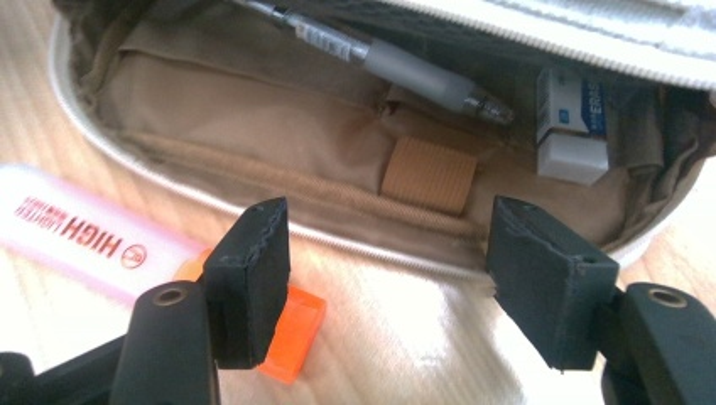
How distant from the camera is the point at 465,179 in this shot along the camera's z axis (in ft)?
0.374

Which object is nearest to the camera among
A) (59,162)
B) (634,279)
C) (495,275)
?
(495,275)

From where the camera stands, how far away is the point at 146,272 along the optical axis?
0.351 feet

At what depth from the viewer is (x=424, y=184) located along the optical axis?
0.116 meters

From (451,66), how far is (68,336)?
157mm

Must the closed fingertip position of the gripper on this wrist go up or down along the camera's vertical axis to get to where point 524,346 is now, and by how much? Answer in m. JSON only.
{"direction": "down", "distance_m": 0.036}

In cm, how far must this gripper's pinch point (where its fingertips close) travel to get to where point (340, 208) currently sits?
1.7

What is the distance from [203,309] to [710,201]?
159 millimetres

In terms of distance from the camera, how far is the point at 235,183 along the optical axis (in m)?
0.124

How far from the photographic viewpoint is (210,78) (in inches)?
5.63

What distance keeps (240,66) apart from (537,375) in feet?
0.482

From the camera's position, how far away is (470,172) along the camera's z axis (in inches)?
4.51

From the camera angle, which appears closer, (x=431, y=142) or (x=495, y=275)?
(x=495, y=275)

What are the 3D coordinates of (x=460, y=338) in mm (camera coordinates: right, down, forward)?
(30, 40, 108)

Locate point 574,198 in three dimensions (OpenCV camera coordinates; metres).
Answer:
(0.069, -0.001, 0.116)

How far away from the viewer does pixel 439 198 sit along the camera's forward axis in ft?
0.373

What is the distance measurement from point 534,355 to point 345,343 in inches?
2.16

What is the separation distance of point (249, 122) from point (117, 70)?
0.062m

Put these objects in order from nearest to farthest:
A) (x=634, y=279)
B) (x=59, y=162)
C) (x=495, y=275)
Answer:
(x=495, y=275) → (x=634, y=279) → (x=59, y=162)

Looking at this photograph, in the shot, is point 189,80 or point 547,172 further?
point 189,80

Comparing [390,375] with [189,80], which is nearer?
[390,375]

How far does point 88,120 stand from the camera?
0.413 feet

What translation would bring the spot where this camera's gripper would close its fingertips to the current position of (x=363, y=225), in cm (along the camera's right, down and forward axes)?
(-0.7, 0.1, 0.6)

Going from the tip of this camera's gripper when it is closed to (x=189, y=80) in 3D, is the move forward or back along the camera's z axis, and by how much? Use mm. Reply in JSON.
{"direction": "forward", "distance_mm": 31}

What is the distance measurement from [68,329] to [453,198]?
125mm

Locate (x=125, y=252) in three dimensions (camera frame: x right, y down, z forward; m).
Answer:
(-0.069, 0.015, 0.108)

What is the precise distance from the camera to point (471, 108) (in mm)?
129
